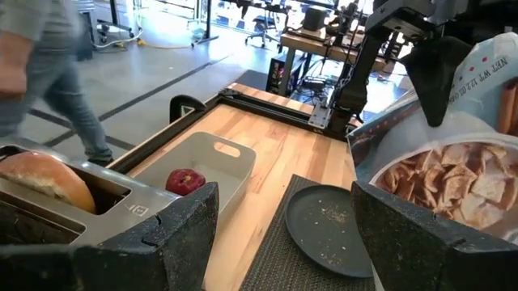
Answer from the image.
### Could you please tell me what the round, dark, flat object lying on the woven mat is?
It is a dark plate.

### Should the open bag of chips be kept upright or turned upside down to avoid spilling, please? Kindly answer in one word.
Upright

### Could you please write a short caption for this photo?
A robot's workspace with a toaster, a grey bin, a dark plate and an open bag of snacks.

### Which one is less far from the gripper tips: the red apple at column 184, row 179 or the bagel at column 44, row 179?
the bagel

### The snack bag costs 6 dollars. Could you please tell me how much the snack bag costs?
The snack bag costs 6 dollars.

